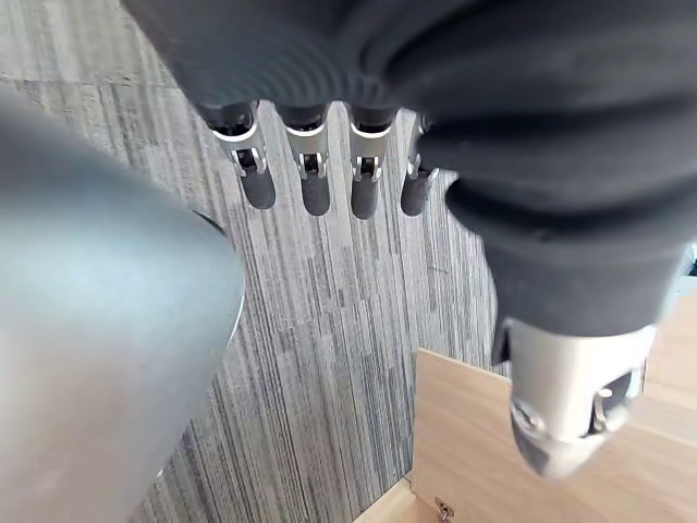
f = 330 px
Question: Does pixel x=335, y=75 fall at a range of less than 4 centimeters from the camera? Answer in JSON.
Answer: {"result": false}

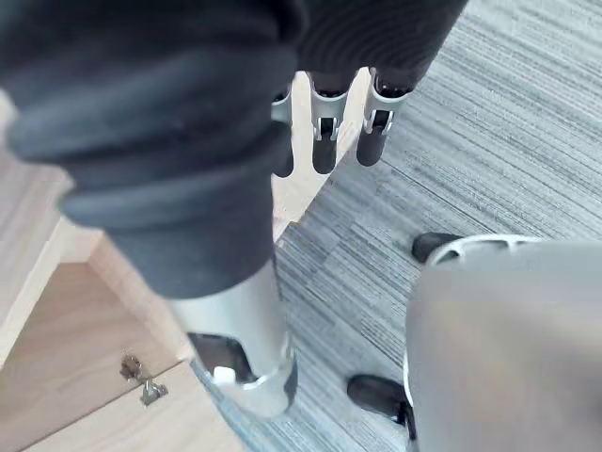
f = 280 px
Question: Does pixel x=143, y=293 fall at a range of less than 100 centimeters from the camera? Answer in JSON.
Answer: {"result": true}

